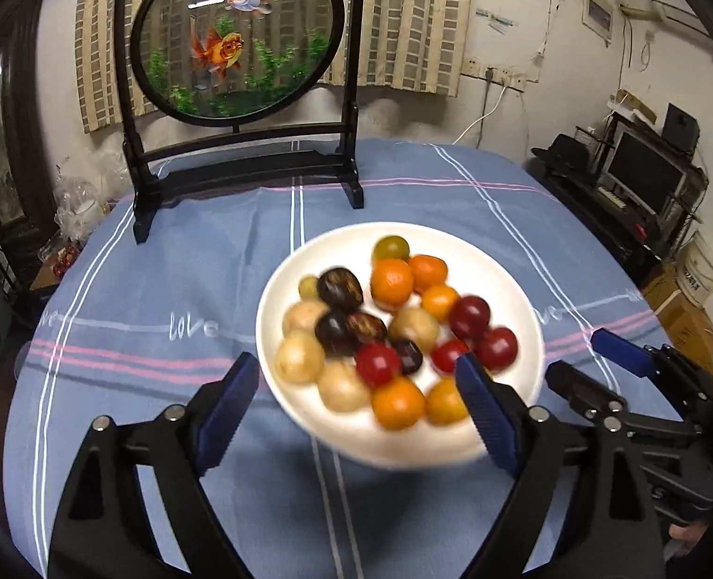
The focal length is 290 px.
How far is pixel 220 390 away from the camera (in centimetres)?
8.5

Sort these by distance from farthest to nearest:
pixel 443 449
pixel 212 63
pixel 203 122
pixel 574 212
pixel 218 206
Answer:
pixel 574 212 > pixel 218 206 > pixel 203 122 > pixel 212 63 > pixel 443 449

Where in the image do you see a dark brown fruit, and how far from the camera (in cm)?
(339, 287), 24.1 cm

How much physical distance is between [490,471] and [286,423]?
0.163 m

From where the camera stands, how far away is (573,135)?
1.009 metres

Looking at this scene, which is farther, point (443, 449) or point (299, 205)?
point (299, 205)

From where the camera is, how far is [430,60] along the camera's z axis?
70.7cm

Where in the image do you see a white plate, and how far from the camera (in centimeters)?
(496, 271), 28.4 centimeters

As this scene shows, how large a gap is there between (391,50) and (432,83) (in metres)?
0.181

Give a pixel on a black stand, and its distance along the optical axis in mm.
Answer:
[248, 167], 388 mm

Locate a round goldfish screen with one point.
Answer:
(239, 51)

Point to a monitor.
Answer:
(645, 167)

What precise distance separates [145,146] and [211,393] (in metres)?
1.217

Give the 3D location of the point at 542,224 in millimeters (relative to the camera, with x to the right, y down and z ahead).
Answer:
(309, -104, 395)

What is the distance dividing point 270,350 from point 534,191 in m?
0.552

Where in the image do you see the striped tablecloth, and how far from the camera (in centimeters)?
[145,285], 27.5 centimeters

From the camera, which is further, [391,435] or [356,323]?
[356,323]

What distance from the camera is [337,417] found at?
0.197 m

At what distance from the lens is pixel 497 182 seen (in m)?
0.477

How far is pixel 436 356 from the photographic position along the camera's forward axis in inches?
8.64

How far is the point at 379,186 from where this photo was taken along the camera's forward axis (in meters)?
0.444

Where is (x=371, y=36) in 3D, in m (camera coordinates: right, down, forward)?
(0.049, -0.808, 0.651)

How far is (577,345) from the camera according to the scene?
0.814 ft
